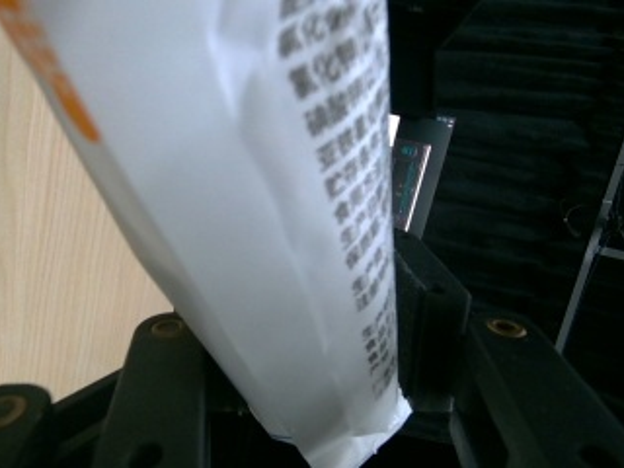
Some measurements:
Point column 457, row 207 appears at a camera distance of 7.5 ft.
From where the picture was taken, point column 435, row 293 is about 0.3 ft away.
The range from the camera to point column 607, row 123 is 7.5 ft.
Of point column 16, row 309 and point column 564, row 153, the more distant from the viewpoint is point column 564, row 153.
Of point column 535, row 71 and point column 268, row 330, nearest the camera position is point column 268, row 330.
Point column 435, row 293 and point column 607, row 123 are 8.9 ft apart.
